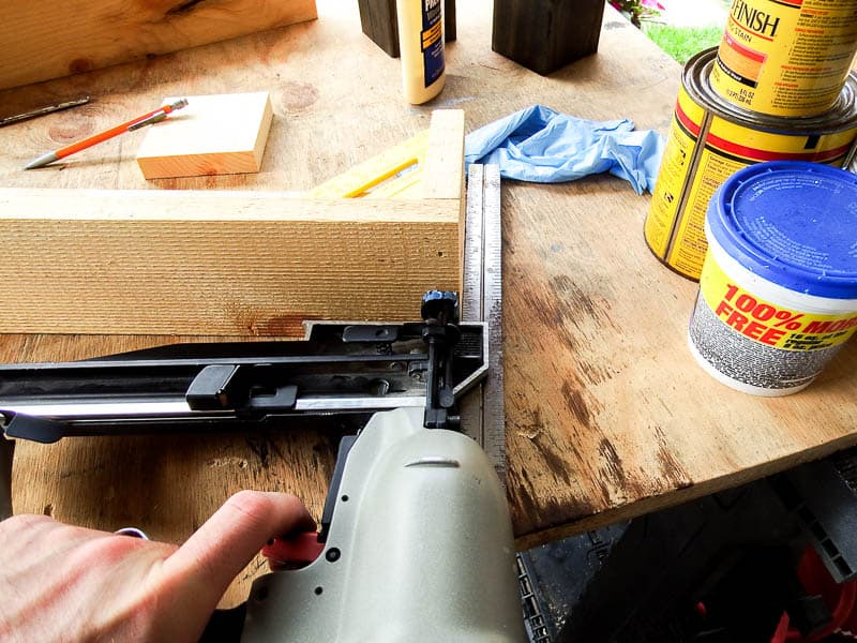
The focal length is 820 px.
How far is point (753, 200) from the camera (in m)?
0.427
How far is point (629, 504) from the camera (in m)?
0.423
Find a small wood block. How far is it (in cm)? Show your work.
Position in the image: (208, 137)
Endpoints: (137, 160), (272, 115)
Apparent span = sqrt((272 - 137)^2 + (160 - 115)^2) = 142 px
Actual span ≈ 10.4 cm
Depth = focal length * actual span / apparent span = 820 * 10.4 / 142 = 60.1 cm
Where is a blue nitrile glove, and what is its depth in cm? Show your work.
Position in the image: (565, 148)
Endpoints: (466, 141), (661, 154)
Apparent span = sqrt((661 - 466)^2 + (154 - 141)^2) = 195 px
Actual span ≈ 14.5 cm
Depth = focal length * actual span / apparent span = 820 * 14.5 / 195 = 61.0 cm
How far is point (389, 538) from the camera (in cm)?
34.4
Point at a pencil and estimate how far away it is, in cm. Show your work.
Position in the image: (107, 133)
Endpoints: (24, 167), (186, 101)
Apparent span = sqrt((186 - 24)^2 + (167 - 101)^2) = 175 px
Actual span ≈ 13.4 cm
Depth = focal length * actual span / apparent span = 820 * 13.4 / 175 = 62.8 cm
